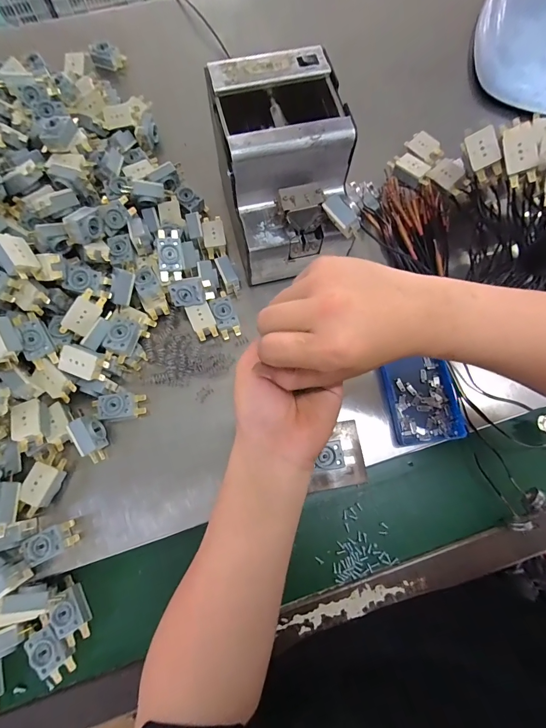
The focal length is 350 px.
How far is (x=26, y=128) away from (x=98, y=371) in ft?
1.07

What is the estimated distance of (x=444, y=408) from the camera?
0.39m

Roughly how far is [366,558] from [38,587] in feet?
1.06

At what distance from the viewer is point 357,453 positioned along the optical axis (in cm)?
35.5

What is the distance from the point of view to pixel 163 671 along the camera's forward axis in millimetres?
260

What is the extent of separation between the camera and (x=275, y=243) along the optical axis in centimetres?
36.8

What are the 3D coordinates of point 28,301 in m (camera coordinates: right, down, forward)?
(-0.250, -0.064, 0.356)

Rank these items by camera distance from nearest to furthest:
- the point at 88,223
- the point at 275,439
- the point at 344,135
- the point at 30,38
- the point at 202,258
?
the point at 275,439, the point at 344,135, the point at 88,223, the point at 202,258, the point at 30,38

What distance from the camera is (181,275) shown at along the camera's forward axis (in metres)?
0.42

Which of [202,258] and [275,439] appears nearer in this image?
[275,439]

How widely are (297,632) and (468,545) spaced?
0.662ft

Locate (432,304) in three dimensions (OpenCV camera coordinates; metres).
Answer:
(0.105, -0.039, 0.229)

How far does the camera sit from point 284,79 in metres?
0.35

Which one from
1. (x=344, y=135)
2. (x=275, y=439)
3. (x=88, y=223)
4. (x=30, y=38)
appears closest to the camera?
(x=275, y=439)

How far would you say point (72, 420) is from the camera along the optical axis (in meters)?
0.35

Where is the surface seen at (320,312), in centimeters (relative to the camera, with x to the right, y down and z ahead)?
(2.7, -3.0, 20.0)

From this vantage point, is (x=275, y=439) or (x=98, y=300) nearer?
(x=275, y=439)

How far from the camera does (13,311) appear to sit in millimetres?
365

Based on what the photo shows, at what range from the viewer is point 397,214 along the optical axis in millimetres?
440

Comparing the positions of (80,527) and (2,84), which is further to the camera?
(2,84)

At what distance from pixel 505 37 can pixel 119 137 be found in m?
0.59

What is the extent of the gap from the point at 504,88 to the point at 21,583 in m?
0.85

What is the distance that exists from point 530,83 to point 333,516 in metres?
0.65
